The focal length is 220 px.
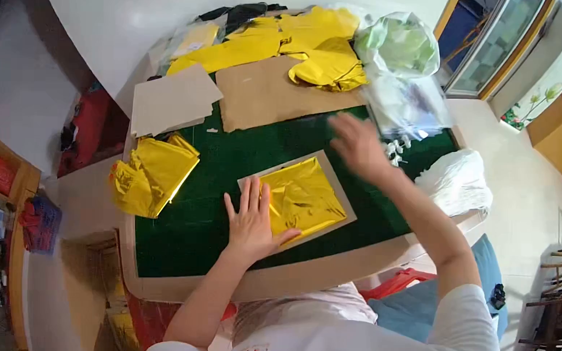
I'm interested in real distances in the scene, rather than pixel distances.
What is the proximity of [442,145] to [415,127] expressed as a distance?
112 millimetres

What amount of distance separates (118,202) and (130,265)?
15.2 centimetres

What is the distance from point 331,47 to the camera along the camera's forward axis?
60.9 centimetres

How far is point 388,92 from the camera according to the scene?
20.65 inches

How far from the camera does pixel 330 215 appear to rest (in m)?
0.412

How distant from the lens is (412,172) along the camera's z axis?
1.465ft

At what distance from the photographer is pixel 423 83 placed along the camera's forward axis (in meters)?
0.519

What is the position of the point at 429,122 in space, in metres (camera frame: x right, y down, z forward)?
(0.383, -0.140, 0.471)

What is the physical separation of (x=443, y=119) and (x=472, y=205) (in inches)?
9.74

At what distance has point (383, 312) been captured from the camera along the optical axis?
0.500 meters

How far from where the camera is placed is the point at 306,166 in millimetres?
448

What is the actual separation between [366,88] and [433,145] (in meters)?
0.234

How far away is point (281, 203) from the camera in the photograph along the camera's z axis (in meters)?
0.427

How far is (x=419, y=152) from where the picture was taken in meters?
0.465

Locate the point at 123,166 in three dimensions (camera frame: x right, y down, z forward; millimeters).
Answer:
(-391, -23, 450)

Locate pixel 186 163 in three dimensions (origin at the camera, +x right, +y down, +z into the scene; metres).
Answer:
(-0.202, -0.025, 0.446)
